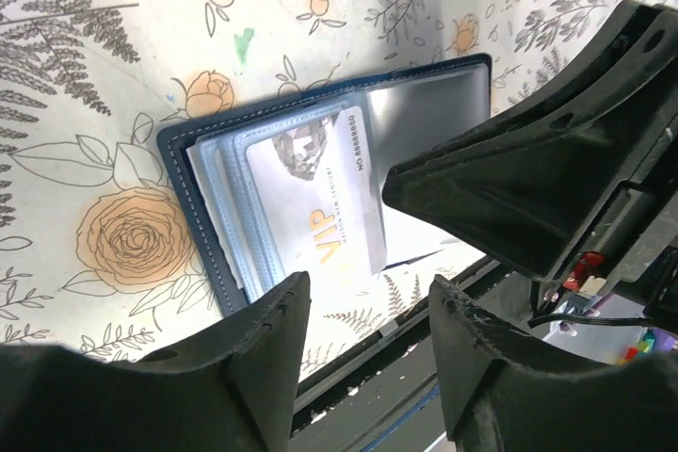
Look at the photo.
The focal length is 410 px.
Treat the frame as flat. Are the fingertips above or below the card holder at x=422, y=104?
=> In the frame, the fingertips are below the card holder at x=422, y=104.
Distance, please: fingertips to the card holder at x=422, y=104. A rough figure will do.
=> My estimate: 0.09 meters.
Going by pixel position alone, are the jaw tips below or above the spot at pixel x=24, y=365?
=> In the 2D image, the jaw tips are above the spot at pixel x=24, y=365.
